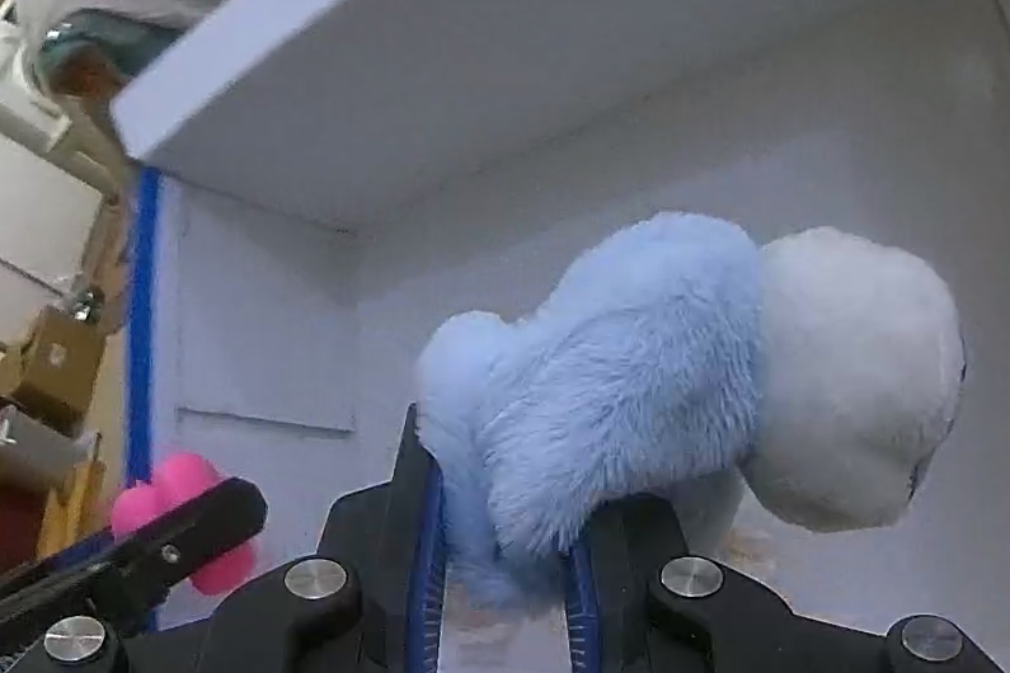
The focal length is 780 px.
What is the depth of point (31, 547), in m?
1.514
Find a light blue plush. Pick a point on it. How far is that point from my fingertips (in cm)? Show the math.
Where the fingertips would meet: at (508, 448), depth ≈ 12.9 cm
Light blue plush: at (632, 386), depth ≈ 10.2 cm
Ahead = object depth − fingertip depth = 10.2 − 12.9 = -2.7 cm
Right of the fingertips ≈ 1.6 cm
Down from the fingertips ≈ -1.6 cm
Straight-line distance = √(ahead² + right² + down²) = √((-2.7)² + 1.6² + (-1.6)²) = 3.5 cm
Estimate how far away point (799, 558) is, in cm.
22.0
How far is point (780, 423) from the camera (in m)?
0.102
